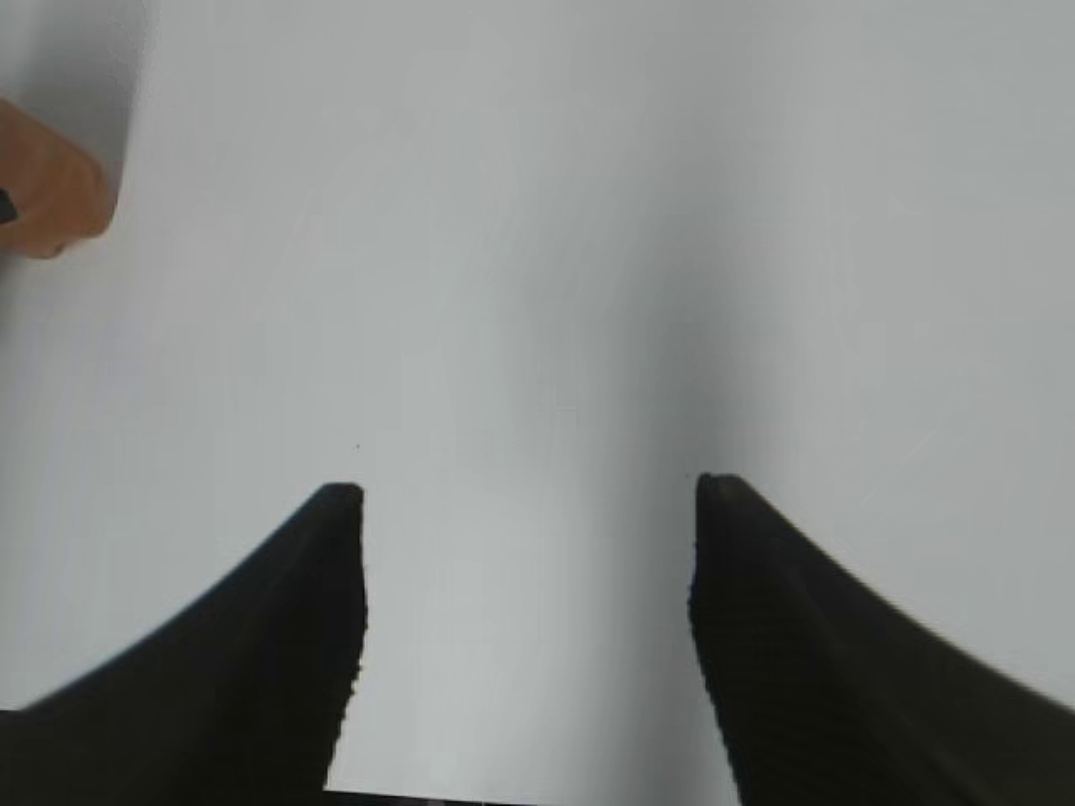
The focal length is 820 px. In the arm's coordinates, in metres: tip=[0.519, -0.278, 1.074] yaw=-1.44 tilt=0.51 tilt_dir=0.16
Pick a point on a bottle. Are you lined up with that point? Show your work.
Bottle: pixel (51, 200)
Where the gripper would land: (532, 474)
Error right in the image ≈ -0.220 m
Error up in the image ≈ 0.128 m
Image right, in the arm's axes = (cos(yaw), sin(yaw)) = (cos(-1.44), sin(-1.44)) = (0.130, -0.991)
Image up, in the arm's axes = (-sin(yaw), cos(yaw)) = (0.991, 0.130)
Move = error right × image right + error up × image up = -0.220 × (0.130, -0.991) + 0.128 × (0.991, 0.130) = (0.098, 0.235) m
Goal = tip + move = (0.519, -0.278) + (0.098, 0.235) = (0.617, -0.043) m
Length of the move = √(0.098² + 0.235²) = 0.255 m
Lined up (within 0.02 m)? 0.255 ≥ 0.02, so no
